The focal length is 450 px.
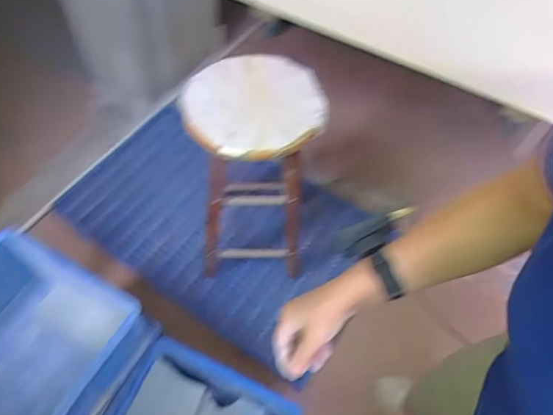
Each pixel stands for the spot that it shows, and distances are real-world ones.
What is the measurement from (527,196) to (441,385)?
383 mm

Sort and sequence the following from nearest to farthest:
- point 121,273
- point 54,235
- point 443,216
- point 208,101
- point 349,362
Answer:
1. point 443,216
2. point 208,101
3. point 349,362
4. point 121,273
5. point 54,235

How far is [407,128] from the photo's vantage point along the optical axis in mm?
1612

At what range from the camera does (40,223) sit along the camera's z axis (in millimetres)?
1515

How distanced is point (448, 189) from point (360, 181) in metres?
0.391

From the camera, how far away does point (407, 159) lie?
5.475 feet

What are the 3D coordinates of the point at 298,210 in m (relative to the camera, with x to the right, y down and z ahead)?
(0.069, 0.010, 1.457)

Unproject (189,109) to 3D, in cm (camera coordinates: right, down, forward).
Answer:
(-18.8, -21.0, 96.7)

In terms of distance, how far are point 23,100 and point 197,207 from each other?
68.1 centimetres

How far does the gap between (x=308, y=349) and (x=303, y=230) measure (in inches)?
37.86

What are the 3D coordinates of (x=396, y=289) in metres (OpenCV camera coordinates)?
(0.129, 0.088, 0.490)

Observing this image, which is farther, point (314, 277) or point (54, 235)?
point (54, 235)

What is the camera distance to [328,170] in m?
1.568

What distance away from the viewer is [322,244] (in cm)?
148.0

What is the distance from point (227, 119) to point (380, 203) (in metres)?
0.937

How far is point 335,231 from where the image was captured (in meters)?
1.494

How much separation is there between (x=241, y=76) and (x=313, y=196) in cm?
64.4

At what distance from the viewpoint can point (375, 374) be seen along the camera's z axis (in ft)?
3.900

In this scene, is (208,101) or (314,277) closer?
(208,101)

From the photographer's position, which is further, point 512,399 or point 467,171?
point 467,171

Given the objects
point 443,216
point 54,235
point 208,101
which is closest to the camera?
point 443,216

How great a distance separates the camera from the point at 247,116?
92.5cm

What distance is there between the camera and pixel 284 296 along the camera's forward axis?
137.0 cm
